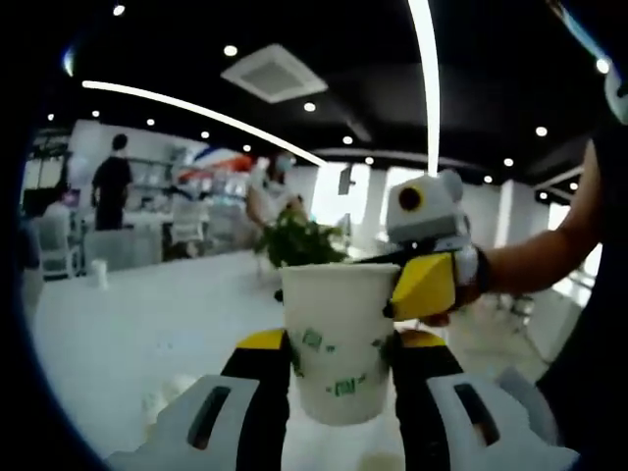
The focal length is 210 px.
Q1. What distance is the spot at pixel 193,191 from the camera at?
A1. 410.6 centimetres

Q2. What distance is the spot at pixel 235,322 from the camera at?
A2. 51.0 centimetres

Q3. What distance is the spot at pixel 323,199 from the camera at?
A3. 622.1 centimetres

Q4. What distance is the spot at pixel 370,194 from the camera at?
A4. 560.5 centimetres

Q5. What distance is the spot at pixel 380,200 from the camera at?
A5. 549.5 centimetres

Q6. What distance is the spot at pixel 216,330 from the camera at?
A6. 44.8 centimetres

